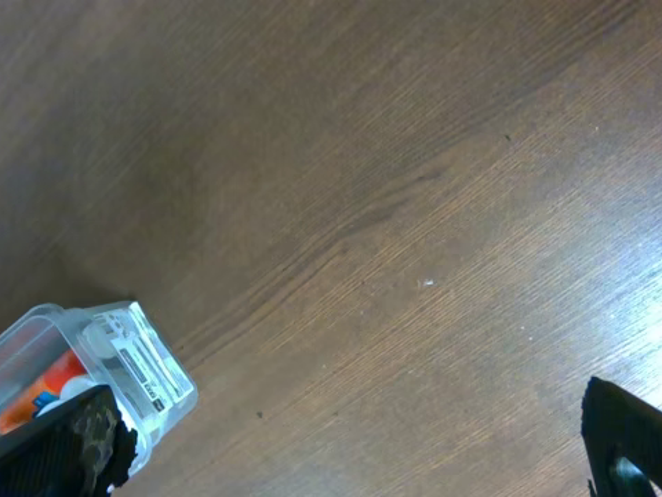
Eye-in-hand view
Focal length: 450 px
Compared with pixel (242,282), is pixel (592,258) closer to the camera? Return a boolean.
=> true
Quick one: depth of pixel (541,40)? I need it in centimetres.
=> 32.1 cm
the depth at pixel (613,251)? I need it in centimetres.
=> 32.0 cm
How far into the scene is pixel (385,297), counting from the camera? I need it in centimetres.
=> 35.6 cm
What depth does the camera see pixel (413,280) at? I need it in centimetres.
=> 35.0 cm
the depth at pixel (523,193)? I need it in centimetres.
=> 33.0 cm
